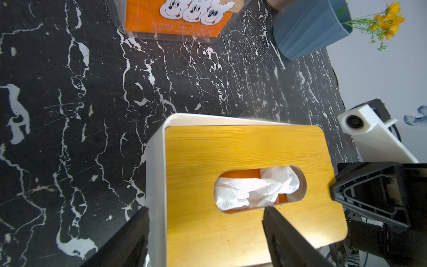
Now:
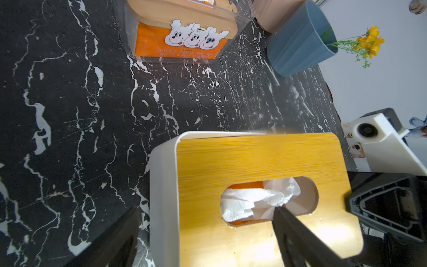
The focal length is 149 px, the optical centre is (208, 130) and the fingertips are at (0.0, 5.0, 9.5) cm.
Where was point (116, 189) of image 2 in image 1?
[108, 181]
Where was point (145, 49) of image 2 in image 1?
[138, 22]
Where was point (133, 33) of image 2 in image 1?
[122, 2]
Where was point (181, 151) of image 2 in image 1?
[174, 138]
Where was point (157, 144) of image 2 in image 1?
[153, 133]
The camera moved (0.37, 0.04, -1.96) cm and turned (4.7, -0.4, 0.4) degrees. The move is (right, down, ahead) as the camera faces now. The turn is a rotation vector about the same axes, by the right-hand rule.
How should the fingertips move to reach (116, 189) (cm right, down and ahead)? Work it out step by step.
In image 1: (108, 181)
Lens distortion: small
With the camera's turn undone = (108, 181) rotated by (-4.7, 0.4, -0.4) degrees = (107, 196)
Parallax in x = 107 - 116 = -9 px, too small to triangulate
Depth by eye ≈ 17.3 cm
Right of the camera ≈ -10.7 cm
Down from the camera ≈ 6.4 cm
From the fingertips = (right, down, depth) - fingertips = (-10.7, 6.4, 17.3) - (0.0, 5.0, 9.5) = (-10.7, 1.4, 7.8) cm
If I closed now, would that point be between the fingertips? no
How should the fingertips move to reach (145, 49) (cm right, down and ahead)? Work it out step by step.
In image 1: (138, 22)
Lens distortion: small
With the camera's turn undone = (138, 22) rotated by (-4.7, 0.4, -0.4) degrees = (142, 40)
Parallax in y = 40 - 49 = -9 px, too small to triangulate
Depth by eye ≈ 21.0 cm
Right of the camera ≈ -8.9 cm
Down from the camera ≈ -10.7 cm
From the fingertips = (right, down, depth) - fingertips = (-8.9, -10.7, 21.0) - (0.0, 5.0, 9.5) = (-8.9, -15.7, 11.5) cm
If I closed now, would that point be between the fingertips? no
